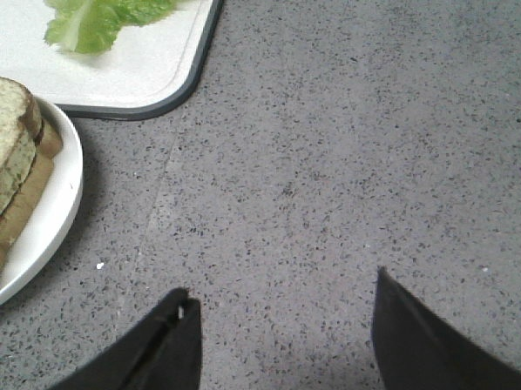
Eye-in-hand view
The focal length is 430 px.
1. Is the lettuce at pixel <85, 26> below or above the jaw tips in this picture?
above
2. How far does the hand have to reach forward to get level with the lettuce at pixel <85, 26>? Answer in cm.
25.9 centimeters
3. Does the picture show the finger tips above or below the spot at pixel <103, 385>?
above
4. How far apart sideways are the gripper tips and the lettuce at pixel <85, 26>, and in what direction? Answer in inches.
left: 5.9 inches
